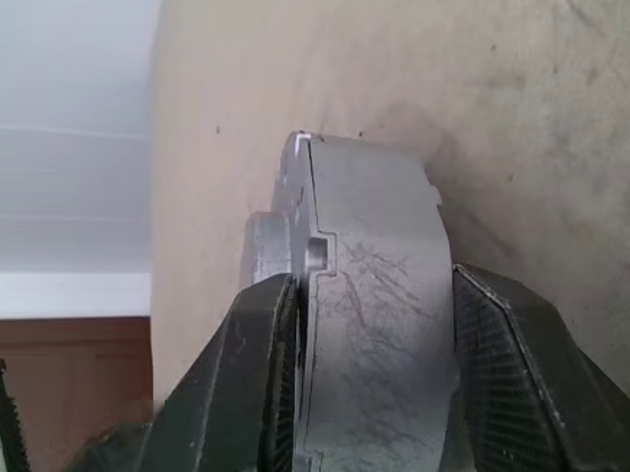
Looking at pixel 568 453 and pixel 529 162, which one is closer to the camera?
pixel 568 453

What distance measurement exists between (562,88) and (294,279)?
0.058 metres

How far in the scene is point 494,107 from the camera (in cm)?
11.7

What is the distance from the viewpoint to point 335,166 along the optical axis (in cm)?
10.8

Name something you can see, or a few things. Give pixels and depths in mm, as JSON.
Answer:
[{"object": "motor housing", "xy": [369, 326], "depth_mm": 90}, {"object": "lid", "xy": [286, 201], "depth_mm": 117}]

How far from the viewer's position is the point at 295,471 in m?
0.097

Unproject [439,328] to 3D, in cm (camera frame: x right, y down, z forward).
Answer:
(2.0, 1.5, 9.2)

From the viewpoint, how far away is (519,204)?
0.361 ft

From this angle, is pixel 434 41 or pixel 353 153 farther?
pixel 434 41

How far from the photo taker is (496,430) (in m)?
0.074

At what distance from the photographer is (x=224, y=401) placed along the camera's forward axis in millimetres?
65

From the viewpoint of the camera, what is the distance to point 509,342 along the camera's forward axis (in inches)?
2.79

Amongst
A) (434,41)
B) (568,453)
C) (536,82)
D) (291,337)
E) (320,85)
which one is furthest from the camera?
(320,85)

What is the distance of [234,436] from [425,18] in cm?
11.9

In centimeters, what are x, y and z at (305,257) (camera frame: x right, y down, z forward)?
(-0.1, 0.4, 9.2)

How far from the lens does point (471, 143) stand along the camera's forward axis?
12.4cm

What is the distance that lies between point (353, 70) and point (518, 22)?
0.267 ft
